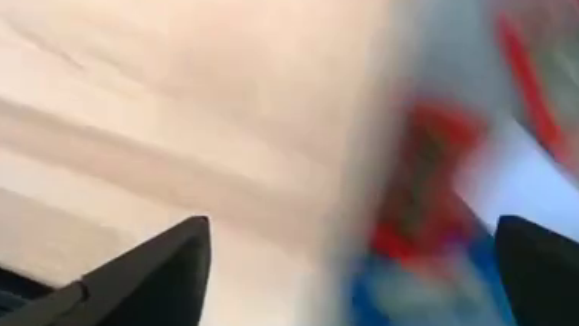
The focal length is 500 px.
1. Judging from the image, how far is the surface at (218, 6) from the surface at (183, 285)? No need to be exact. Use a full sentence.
The distance separating the surface at (218, 6) and the surface at (183, 285) is roughly 5 inches.
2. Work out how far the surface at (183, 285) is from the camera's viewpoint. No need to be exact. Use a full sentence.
In camera coordinates, the surface at (183, 285) has a depth of 4 inches.
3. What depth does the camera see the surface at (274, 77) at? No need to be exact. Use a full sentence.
The surface at (274, 77) is at a depth of 8 inches.
